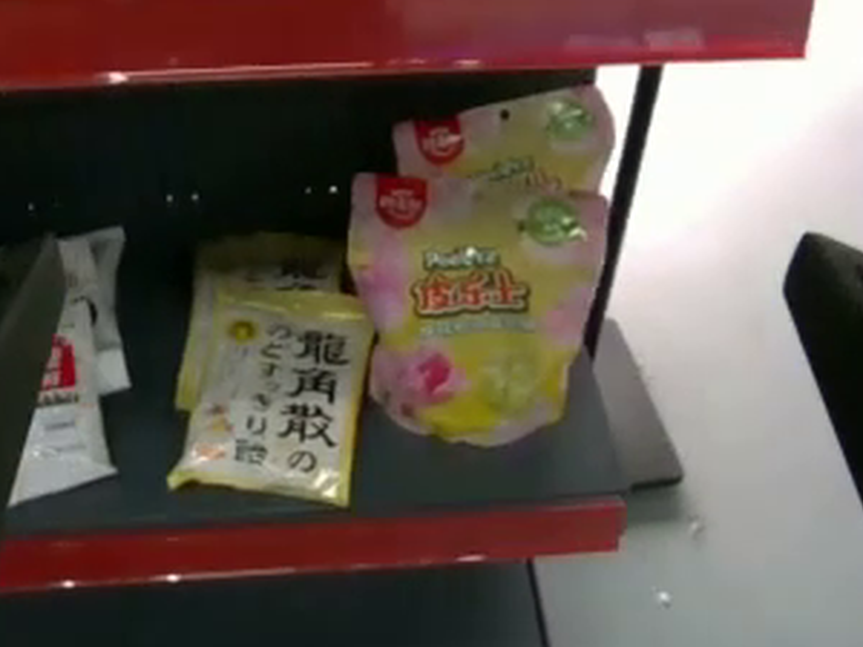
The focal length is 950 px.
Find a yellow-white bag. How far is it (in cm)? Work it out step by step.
Pixel: (280, 404)
Endpoints: (206, 382), (359, 406)
Span in the image = sqrt((359 - 206)^2 + (406 - 382)^2) = 155 px
True span: about 12.1 cm
Distance from the camera = focal length * true span / span in the image = 950 * 12.1 / 155 = 74.2 cm
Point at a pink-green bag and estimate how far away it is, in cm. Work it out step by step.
Pixel: (481, 300)
Endpoints: (365, 303), (586, 321)
Span in the image = sqrt((586 - 365)^2 + (321 - 303)^2) = 222 px
True span: about 15.6 cm
Distance from the camera = focal length * true span / span in the image = 950 * 15.6 / 222 = 66.8 cm
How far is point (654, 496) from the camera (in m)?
1.30
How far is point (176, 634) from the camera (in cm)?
106.6
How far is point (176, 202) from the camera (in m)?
0.86
